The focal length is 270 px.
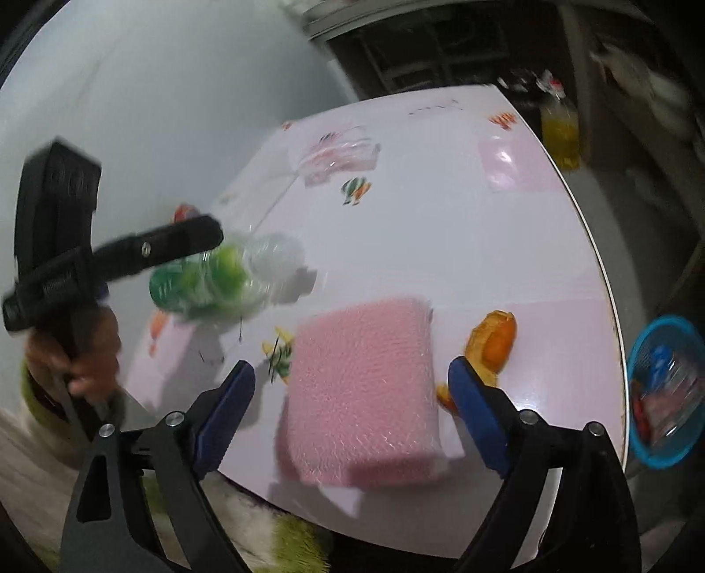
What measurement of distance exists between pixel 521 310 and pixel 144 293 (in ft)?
1.740

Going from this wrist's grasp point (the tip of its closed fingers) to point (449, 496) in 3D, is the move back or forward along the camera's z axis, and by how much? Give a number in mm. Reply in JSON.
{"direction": "back", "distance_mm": 27}

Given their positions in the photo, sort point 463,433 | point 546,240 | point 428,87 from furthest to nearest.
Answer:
point 428,87 → point 546,240 → point 463,433

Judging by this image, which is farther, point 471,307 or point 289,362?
point 289,362

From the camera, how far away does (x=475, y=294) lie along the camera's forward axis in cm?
16.1

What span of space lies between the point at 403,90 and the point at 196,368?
5.536 ft

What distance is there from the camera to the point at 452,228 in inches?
7.82

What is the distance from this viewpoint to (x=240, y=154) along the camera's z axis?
57.5 cm

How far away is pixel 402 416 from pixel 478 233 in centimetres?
14.4

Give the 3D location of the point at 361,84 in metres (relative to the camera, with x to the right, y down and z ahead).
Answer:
(0.059, -0.996, 1.026)

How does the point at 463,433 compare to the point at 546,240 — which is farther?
the point at 546,240

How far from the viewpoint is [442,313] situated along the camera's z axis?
165 millimetres

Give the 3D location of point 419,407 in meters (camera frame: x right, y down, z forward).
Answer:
(0.033, 0.054, 0.115)

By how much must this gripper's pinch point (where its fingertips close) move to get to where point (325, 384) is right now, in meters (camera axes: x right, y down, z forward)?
(-0.013, 0.013, 0.010)

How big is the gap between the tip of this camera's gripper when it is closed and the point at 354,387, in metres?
0.013

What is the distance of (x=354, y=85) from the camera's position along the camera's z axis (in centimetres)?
97.4

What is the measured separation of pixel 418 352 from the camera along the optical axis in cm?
13.4

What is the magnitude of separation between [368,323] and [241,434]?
0.444 ft

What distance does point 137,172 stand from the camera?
35.7cm

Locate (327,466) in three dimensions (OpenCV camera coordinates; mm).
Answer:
(-11, 86, 113)

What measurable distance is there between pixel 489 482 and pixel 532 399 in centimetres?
4.9

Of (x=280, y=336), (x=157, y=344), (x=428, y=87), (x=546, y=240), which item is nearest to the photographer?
(x=546, y=240)

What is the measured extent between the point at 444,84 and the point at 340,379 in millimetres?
1548

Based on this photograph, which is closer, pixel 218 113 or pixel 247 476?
pixel 247 476

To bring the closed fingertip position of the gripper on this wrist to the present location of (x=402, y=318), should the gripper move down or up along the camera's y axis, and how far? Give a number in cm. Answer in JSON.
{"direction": "up", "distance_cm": 2.1}

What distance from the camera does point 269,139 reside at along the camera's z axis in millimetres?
634

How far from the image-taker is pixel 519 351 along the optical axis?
0.420 ft
